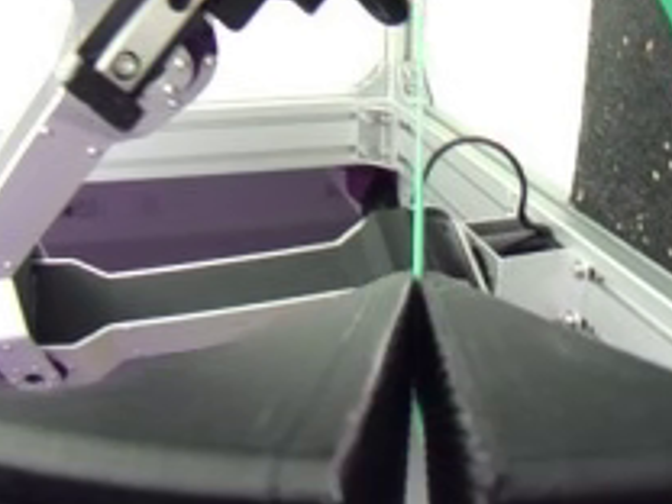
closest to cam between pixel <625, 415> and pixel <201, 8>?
pixel <625, 415>
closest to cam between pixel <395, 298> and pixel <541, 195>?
pixel <395, 298>
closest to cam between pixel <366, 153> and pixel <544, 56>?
pixel <544, 56>
